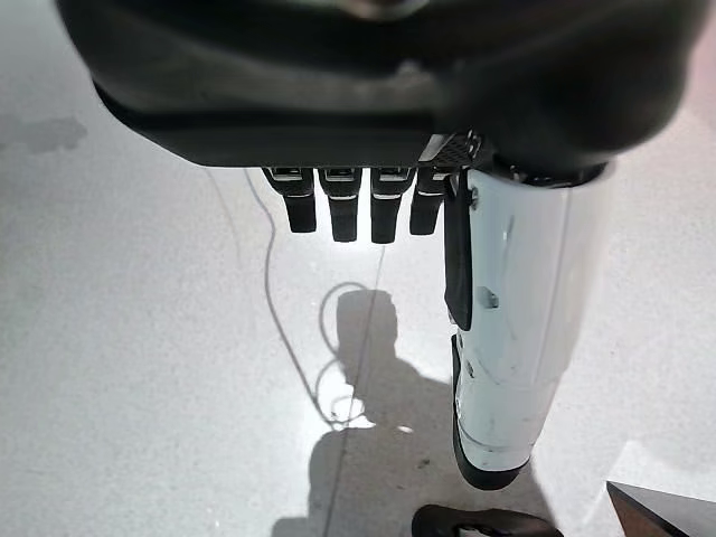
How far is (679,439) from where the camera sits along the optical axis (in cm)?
43.5

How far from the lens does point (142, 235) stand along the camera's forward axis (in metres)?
0.584

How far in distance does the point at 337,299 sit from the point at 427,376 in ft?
0.541

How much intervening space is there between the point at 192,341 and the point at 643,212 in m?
0.692

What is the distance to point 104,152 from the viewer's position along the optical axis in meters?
0.653

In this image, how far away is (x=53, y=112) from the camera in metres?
0.698

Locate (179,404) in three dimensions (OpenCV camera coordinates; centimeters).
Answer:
(-25.0, 18.8, 48.7)

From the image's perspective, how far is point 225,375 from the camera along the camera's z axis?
0.496 meters

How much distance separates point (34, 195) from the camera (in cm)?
63.0

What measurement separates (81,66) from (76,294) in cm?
50.7

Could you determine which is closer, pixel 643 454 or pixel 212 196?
pixel 643 454

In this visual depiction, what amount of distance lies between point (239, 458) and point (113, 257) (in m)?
0.368

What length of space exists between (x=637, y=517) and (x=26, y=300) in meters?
0.871

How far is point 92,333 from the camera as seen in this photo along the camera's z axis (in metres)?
0.532

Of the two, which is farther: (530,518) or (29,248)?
(29,248)

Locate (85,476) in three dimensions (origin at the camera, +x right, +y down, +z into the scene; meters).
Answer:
(-0.360, 0.273, 0.466)

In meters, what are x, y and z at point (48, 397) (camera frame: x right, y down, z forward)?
(-0.441, 0.186, 0.504)

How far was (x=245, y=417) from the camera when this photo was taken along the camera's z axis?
0.475m

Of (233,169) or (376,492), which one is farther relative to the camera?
(233,169)

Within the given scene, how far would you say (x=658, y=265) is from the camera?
0.512m

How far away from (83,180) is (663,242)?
941mm
